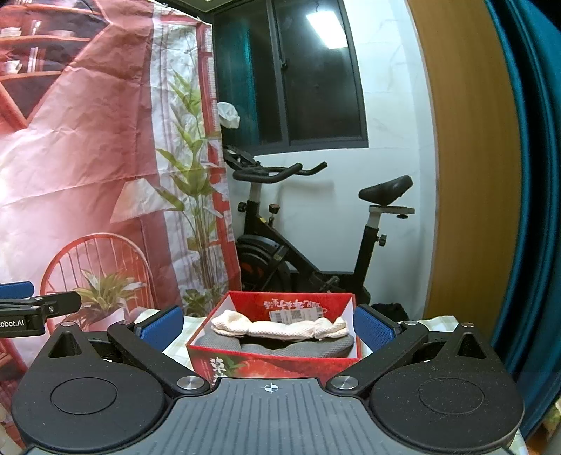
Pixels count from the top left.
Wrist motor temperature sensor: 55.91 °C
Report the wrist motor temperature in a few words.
55.91 °C
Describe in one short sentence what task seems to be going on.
The gripper seems to be handling cloth items in an open box.
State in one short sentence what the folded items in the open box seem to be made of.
They seem to be made of soft fabric.
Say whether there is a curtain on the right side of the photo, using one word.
Yes
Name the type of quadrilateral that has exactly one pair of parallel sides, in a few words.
A trapezoid (or trapezium)
the depth at the red cardboard box near (269,364)? Measure in centimetres.
Around 40.3 cm.
